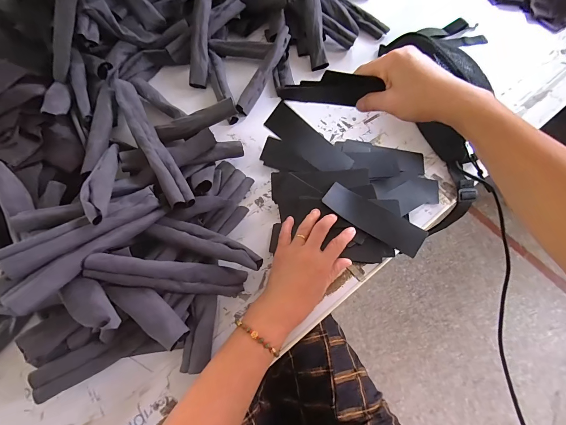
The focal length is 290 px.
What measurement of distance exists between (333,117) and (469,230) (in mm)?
1018

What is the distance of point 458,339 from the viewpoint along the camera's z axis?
3.472ft

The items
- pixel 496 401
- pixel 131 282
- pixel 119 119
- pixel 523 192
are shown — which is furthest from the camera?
pixel 496 401

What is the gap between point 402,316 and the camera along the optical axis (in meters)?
1.096

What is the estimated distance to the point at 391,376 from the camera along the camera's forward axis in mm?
1024

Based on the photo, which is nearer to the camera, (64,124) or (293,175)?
(293,175)

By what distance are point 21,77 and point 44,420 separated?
21.46 inches

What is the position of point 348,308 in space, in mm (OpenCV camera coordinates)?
(256, 374, 1116)

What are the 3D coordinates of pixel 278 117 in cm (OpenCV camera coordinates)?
(-0.6, -13.8, 41.7)

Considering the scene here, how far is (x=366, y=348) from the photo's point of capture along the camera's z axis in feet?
3.500

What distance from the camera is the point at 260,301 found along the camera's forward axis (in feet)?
1.134

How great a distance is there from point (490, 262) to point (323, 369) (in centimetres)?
106.2

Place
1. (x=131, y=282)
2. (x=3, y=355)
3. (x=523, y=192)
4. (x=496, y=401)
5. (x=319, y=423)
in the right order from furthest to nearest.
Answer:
(x=496, y=401) → (x=319, y=423) → (x=3, y=355) → (x=131, y=282) → (x=523, y=192)

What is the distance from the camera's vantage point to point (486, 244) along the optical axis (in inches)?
46.74

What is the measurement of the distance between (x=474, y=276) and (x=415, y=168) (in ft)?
3.069

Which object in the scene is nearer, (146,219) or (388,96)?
(388,96)

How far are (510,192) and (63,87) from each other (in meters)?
0.678

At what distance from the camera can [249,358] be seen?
12.23 inches

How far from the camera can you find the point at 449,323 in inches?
42.76

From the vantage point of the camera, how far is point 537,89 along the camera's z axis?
0.544 meters

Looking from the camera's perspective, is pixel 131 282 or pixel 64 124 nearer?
pixel 131 282

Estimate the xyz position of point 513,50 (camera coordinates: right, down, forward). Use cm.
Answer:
(47.0, -33.1, 58.5)

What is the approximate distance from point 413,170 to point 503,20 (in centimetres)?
46.3
